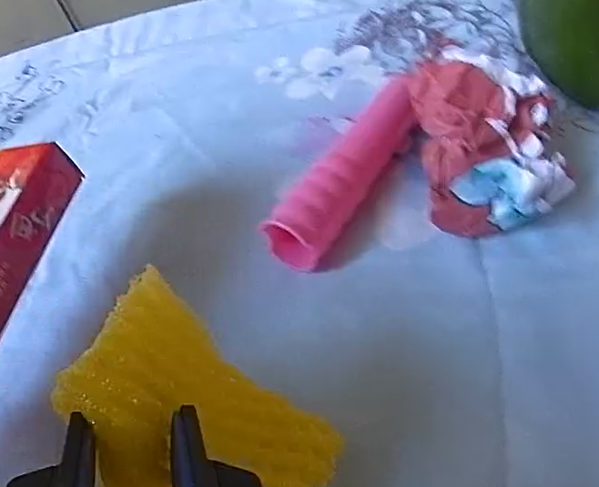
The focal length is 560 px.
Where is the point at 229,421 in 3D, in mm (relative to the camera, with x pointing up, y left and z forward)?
(-40, 15, 122)

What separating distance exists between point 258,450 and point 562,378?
10.1 cm

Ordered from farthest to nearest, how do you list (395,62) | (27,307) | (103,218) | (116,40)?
(116,40), (395,62), (103,218), (27,307)

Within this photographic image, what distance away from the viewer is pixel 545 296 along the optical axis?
0.595 feet

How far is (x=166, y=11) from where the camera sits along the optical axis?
36.2 centimetres

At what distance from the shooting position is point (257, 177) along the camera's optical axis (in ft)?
0.823

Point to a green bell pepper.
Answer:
(593, 6)

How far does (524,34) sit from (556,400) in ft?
0.602

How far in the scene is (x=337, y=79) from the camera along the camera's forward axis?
0.940ft

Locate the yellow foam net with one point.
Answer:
(179, 394)

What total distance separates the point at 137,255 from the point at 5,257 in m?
0.072

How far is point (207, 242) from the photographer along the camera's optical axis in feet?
0.753

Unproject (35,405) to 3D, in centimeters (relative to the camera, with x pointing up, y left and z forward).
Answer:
(-6.2, 9.8, 18.9)

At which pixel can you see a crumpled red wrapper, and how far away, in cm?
(483, 157), 18.1 cm

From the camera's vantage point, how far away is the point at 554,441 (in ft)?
0.485

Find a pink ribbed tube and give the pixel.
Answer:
(342, 197)

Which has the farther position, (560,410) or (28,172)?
(28,172)

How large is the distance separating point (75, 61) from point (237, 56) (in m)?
0.130

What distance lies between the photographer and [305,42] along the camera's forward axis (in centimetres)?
31.2

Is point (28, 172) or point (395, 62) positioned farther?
point (395, 62)

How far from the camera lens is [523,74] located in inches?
10.03
